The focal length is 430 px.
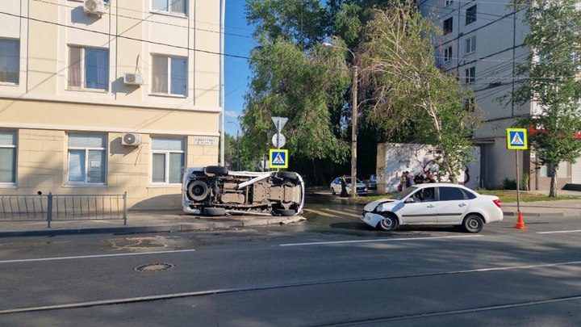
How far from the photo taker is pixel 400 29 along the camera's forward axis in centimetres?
2539

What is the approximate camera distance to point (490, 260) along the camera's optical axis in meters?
8.27

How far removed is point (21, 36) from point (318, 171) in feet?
93.7

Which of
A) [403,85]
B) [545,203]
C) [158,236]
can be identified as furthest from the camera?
[403,85]

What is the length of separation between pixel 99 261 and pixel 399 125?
2308 cm

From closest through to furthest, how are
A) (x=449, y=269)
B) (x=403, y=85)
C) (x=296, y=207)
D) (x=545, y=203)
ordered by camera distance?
(x=449, y=269), (x=296, y=207), (x=545, y=203), (x=403, y=85)

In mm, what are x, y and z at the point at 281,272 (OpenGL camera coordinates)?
(-159, -1864, -7285)

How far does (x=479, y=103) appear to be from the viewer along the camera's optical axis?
109 feet

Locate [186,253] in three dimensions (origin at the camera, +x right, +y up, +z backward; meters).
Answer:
(-2.20, -1.90, -9.04)

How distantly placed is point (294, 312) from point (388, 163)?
2303 centimetres

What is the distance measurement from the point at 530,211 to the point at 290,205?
9.66 metres

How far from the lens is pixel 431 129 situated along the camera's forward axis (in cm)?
2317

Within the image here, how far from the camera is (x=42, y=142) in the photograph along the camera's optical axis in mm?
16078

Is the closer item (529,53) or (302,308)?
(302,308)

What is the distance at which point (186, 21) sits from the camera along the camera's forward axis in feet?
58.6

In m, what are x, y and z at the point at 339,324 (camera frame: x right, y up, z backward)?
(0.56, -1.86, -4.92)

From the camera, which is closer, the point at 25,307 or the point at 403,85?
the point at 25,307

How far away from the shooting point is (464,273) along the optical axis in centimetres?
727

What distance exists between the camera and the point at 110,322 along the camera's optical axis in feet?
16.4

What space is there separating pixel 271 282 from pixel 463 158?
60.0 feet

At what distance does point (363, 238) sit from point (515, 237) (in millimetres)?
4020

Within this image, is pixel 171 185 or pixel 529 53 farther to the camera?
pixel 529 53

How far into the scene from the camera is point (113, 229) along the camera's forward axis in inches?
492
